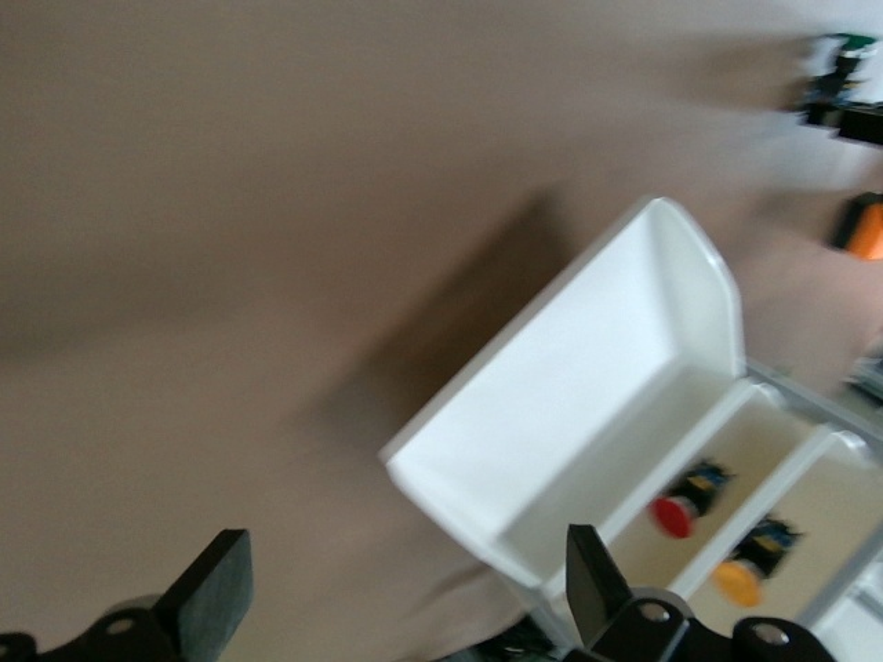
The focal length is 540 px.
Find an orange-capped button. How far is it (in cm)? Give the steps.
Pixel: (737, 578)
Edges: (728, 599), (750, 567)
Size in pixels = sqrt((750 - 728)^2 + (599 - 567)^2) = 39 px
Physical size ≈ 3.0 cm
Distance from the camera = focal length * physical size / size in pixels = 540 * 3.0 / 39 = 41.5 cm
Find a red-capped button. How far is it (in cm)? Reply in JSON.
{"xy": [675, 513], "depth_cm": 43.4}
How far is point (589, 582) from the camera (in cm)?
12.3
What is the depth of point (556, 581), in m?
0.43
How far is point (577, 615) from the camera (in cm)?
13.8
